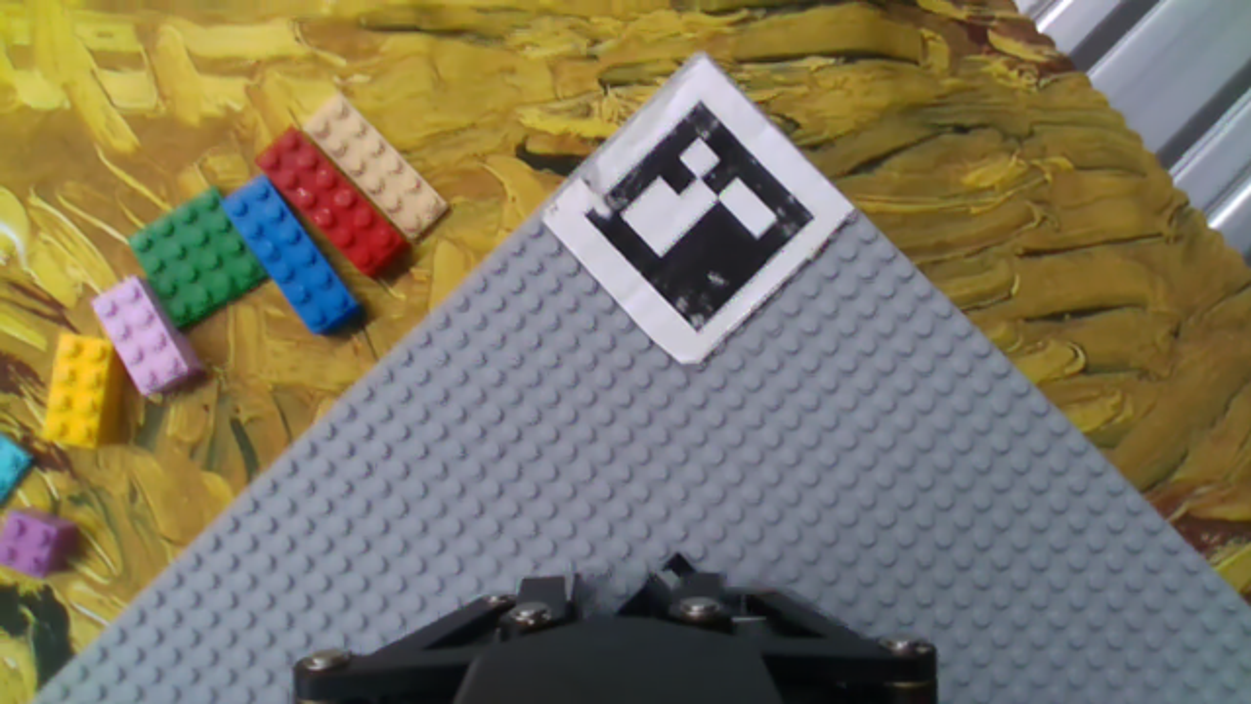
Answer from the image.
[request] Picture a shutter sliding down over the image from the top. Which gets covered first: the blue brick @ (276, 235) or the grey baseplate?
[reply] the blue brick
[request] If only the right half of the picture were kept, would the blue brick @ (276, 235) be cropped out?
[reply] yes
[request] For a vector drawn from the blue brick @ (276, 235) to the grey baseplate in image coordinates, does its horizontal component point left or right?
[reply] right
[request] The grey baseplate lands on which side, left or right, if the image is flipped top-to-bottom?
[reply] right
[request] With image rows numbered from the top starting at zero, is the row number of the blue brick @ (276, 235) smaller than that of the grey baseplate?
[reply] yes
